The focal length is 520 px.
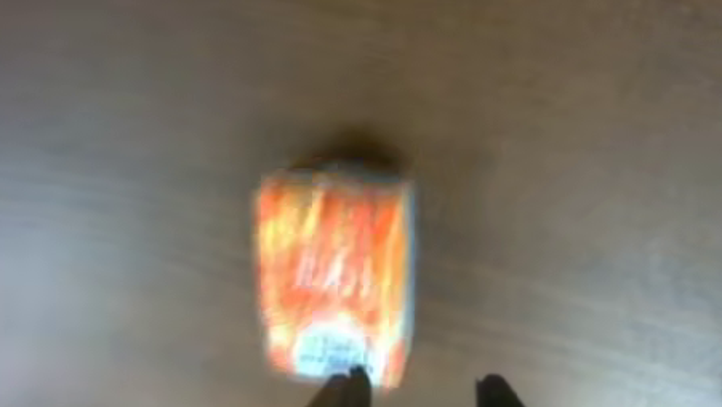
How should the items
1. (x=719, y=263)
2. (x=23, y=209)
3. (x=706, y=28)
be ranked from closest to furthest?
1. (x=706, y=28)
2. (x=719, y=263)
3. (x=23, y=209)

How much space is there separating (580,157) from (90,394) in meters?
0.24

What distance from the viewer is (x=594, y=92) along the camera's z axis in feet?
0.53

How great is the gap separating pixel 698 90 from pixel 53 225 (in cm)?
24.6

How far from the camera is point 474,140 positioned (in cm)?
17.6

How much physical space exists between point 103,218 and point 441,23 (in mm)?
153

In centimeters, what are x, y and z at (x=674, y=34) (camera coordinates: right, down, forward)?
(9.7, -5.2, 15.2)

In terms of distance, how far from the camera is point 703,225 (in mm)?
170

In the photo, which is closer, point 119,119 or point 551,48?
point 551,48

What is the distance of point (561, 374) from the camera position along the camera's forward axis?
0.20 meters

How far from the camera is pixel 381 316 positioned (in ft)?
0.54

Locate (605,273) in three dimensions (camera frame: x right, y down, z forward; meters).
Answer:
(0.090, 0.026, 0.183)

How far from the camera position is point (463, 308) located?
0.20m

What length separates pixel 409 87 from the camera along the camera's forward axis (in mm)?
174

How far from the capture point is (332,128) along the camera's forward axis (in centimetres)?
18.5

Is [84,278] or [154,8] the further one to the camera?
[84,278]

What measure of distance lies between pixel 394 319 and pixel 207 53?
0.363 ft

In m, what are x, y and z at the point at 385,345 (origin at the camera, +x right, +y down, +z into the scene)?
(0.008, 0.046, 0.169)

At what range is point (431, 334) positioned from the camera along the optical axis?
20.7 centimetres

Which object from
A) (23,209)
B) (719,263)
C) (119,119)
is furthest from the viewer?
(23,209)

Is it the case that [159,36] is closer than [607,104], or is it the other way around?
[607,104]

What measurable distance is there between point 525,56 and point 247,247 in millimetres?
125

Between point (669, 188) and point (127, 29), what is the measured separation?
0.19 m
